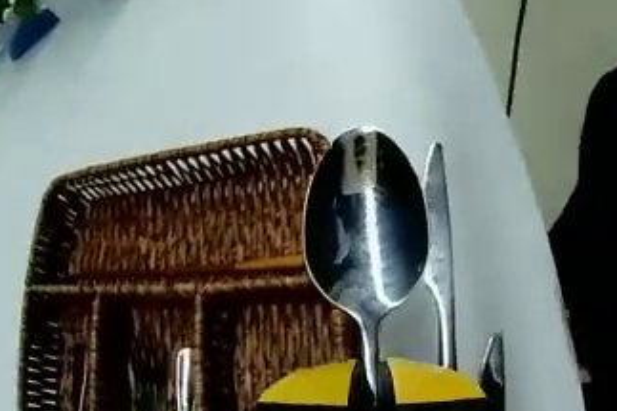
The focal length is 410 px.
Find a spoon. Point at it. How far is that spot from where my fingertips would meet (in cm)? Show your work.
Where the fingertips would meet: pixel (346, 346), depth ≈ 12.4 cm
Spoon: pixel (365, 213), depth ≈ 12.6 cm
Ahead = object depth − fingertip depth = 12.6 − 12.4 = 0.2 cm
Right of the fingertips ≈ 0.6 cm
Down from the fingertips ≈ -4.4 cm
Distance = √(ahead² + right² + down²) = √(0.2² + 0.6² + (-4.4)²) = 4.4 cm
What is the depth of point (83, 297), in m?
0.23
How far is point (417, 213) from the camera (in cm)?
12.8
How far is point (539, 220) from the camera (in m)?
0.26
